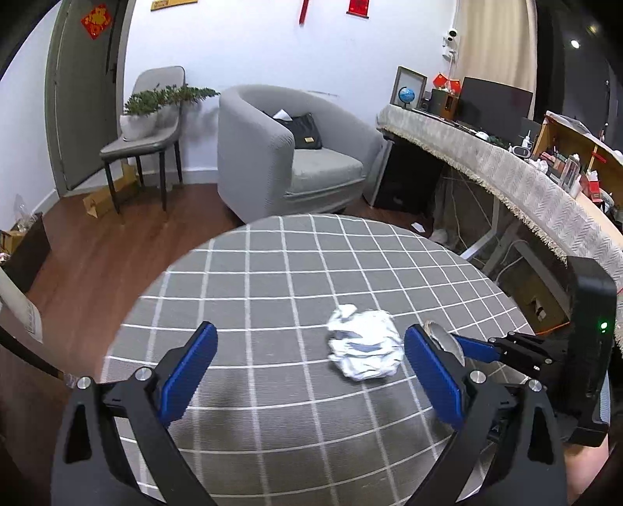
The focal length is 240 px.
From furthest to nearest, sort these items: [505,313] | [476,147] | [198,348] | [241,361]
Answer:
[476,147] > [505,313] > [241,361] > [198,348]

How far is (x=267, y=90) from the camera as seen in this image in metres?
1.045

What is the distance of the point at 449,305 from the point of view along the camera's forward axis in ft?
0.784

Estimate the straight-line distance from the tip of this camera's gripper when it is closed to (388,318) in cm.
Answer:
6.9

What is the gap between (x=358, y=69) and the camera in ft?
3.720

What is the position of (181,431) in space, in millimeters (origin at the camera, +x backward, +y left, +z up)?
(-109, 85, -115)

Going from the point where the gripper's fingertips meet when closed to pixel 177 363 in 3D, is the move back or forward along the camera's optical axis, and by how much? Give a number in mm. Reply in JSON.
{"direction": "back", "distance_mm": 55}

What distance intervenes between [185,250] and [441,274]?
0.999 meters

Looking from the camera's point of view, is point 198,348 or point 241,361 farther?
point 241,361

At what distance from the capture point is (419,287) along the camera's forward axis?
255 mm

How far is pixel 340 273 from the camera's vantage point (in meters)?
0.252

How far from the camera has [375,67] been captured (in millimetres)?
1126

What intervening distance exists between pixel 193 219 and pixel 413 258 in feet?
3.754

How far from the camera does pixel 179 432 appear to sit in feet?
0.354

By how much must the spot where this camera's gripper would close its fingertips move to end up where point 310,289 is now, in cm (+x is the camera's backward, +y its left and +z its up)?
(-9.7, -0.1, 0.4)

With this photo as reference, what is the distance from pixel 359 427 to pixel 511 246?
3.760ft

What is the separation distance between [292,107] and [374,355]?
1.337 metres

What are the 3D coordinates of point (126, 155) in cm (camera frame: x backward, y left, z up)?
(-80.7, 86.6, 48.1)

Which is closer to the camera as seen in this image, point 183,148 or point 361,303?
point 361,303

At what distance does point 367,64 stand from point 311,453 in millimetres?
1715

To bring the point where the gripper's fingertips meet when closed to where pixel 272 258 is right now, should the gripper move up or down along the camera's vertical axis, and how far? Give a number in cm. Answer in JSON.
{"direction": "up", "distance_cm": 3.4}

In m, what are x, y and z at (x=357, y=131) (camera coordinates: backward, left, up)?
(-1.079, -0.243, 0.639)

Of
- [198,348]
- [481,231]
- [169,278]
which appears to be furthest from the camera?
[481,231]

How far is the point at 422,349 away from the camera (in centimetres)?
9.2

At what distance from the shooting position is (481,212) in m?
1.129

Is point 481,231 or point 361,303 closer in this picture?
point 361,303

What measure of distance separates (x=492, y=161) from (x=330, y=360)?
94.7 centimetres
